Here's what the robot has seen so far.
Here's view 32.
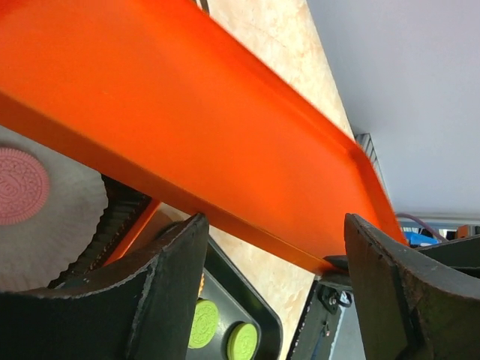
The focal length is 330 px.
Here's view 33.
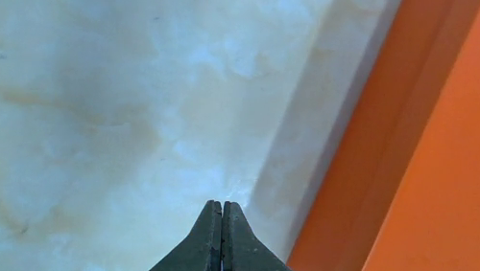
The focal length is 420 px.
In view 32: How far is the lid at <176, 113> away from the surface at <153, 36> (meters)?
0.064
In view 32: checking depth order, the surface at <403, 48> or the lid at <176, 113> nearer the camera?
lid at <176, 113>
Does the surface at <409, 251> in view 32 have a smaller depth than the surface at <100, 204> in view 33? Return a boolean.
true
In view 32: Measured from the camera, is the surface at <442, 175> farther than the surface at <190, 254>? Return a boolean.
true
